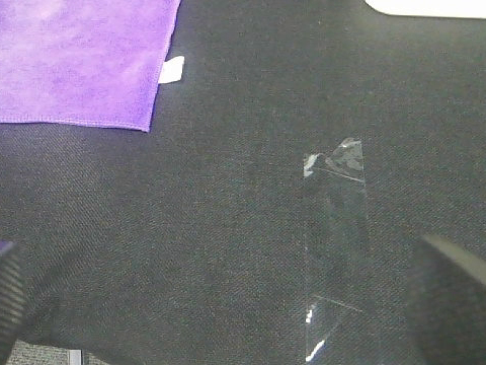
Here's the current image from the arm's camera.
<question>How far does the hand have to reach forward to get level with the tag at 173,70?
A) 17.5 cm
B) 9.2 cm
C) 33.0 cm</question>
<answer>C</answer>
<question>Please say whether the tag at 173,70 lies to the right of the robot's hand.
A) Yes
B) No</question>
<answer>B</answer>
